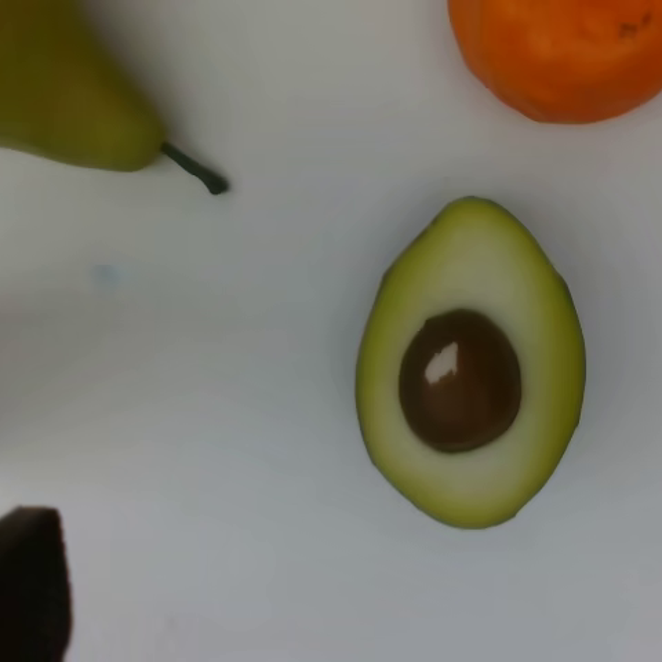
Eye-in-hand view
Is moving up or moving down in the wrist cam view what aims the gripper at the orange at <582, 48>?
up
Does the orange at <582, 48> lie on the left-hand or right-hand side of the gripper?
right
aligned with the avocado at <470, 362> within 2 inches? Return a boolean.
true
What is the depth gap between the gripper fingertips and the orange at <582, 48>, along the approach direction only (inches)?
5.3 inches
What is the distance between the camera and the avocado at <470, 362> (inches)?
8.9 inches
